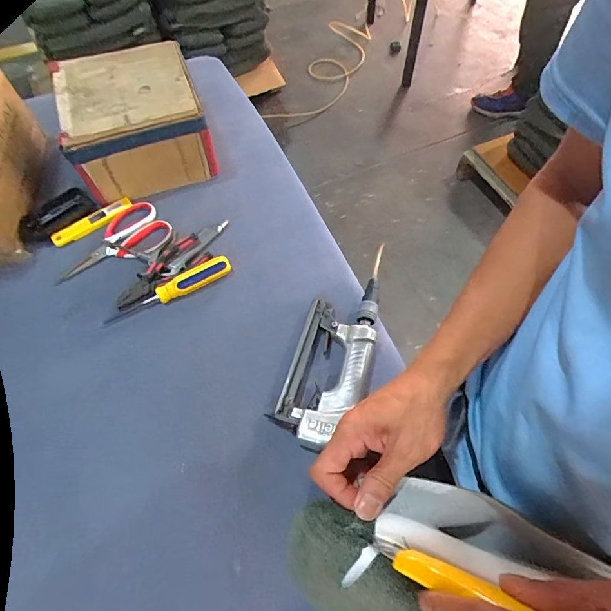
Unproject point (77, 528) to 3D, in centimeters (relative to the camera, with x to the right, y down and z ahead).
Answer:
(-27.1, 26.4, 47.6)

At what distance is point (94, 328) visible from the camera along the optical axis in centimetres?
58.4

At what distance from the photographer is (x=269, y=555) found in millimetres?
441

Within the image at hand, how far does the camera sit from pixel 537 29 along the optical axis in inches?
56.50

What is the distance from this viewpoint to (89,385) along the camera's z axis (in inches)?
21.47

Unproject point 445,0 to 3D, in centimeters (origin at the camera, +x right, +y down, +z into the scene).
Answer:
(55.5, -121.2, 159.9)

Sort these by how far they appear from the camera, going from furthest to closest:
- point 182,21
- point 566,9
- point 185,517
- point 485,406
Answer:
point 182,21 → point 566,9 → point 185,517 → point 485,406

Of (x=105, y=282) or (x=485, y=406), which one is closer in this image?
(x=485, y=406)

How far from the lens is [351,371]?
0.516m

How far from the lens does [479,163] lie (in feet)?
5.165

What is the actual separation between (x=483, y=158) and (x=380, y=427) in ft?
5.118

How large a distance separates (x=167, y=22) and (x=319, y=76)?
858 millimetres

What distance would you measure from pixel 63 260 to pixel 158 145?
0.775 feet

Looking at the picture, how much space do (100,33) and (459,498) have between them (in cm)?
189.4

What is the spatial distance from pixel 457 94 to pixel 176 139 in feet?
5.327

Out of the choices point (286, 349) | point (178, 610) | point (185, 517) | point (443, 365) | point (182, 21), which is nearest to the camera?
point (443, 365)

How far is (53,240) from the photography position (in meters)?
0.652

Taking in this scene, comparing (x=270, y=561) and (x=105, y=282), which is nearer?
(x=270, y=561)

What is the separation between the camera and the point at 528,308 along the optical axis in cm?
33.3

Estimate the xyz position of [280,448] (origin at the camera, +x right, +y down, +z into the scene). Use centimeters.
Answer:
(-3.1, 17.7, 49.5)

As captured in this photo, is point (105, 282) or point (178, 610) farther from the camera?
point (105, 282)

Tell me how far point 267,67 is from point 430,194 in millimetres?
1018

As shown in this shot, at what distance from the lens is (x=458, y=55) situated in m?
2.158
